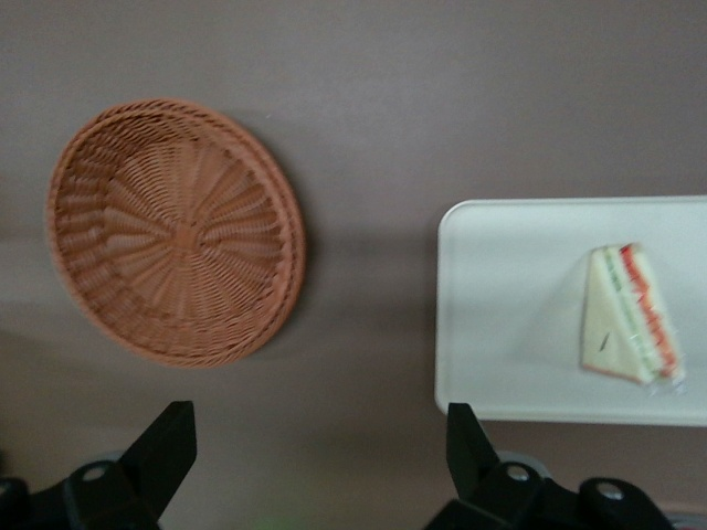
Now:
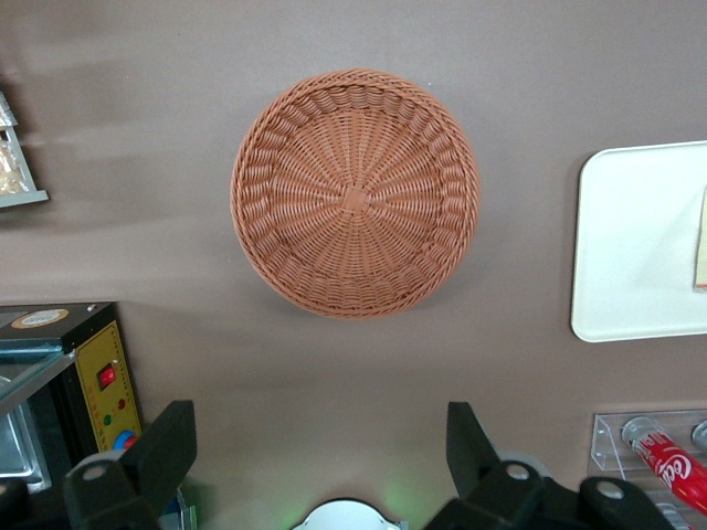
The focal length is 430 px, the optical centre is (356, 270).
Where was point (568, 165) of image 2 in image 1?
[428, 214]
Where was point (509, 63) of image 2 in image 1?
[355, 97]
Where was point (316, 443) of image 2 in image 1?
hidden
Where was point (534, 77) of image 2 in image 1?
[383, 114]
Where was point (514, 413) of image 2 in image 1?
[378, 486]
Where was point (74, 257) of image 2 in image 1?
out of view
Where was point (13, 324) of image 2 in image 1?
out of view
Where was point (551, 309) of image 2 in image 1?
[415, 375]
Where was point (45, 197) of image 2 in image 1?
out of view
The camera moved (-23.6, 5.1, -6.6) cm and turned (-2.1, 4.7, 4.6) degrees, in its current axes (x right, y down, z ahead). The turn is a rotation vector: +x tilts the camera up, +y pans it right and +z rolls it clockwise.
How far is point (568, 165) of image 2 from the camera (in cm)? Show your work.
Same point in image 1: (428, 214)
Lens distortion: small
With the camera's turn undone = (428, 214) rotated by (2.1, -4.7, -4.6) degrees = (387, 194)
Disparity in x = 387 − 568 = -181 px
Pixels from centre = 387 − 356 = 31 px
Depth = (focal length × move right − pixels from centre × move ahead) / disparity = (430 × (-23.6) − 31 × (-6.6)) / (-181) = (-10148 − (-204.6)) / (-181) = -9943.4 / (-181) = 54.9 cm
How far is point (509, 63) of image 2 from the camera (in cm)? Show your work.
Same point in image 1: (355, 97)
Lens distortion: small
With the camera's turn undone = (355, 97) rotated by (2.1, -4.7, -4.6) degrees = (305, 80)
Disparity in x = 305 − 509 = -204 px
Pixels from centre = 305 − 356 = -51 px
Depth = (focal length × move right − pixels from centre × move ahead) / disparity = (430 × (-23.6) − (-51) × (-6.6)) / (-204) = (-10148 − 336.6) / (-204) = -10484.6 / (-204) = 51.4 cm
